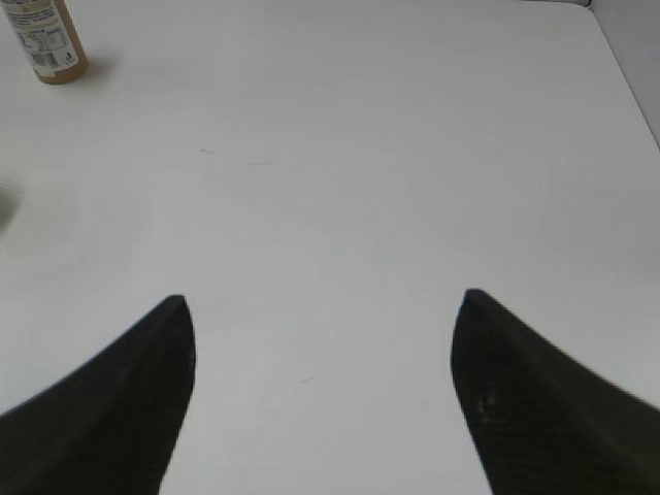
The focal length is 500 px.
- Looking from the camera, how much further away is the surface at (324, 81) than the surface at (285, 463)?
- 216 millimetres
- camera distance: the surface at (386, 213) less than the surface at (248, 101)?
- yes
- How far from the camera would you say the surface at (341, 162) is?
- 440 millimetres
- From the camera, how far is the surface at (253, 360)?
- 329 millimetres
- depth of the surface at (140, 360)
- 88 millimetres
